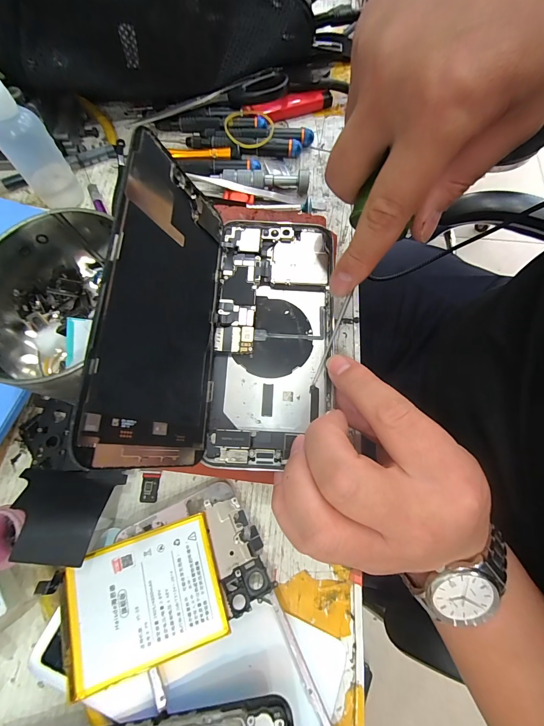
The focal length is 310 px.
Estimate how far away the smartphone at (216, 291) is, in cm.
16.2
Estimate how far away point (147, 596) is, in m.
0.161
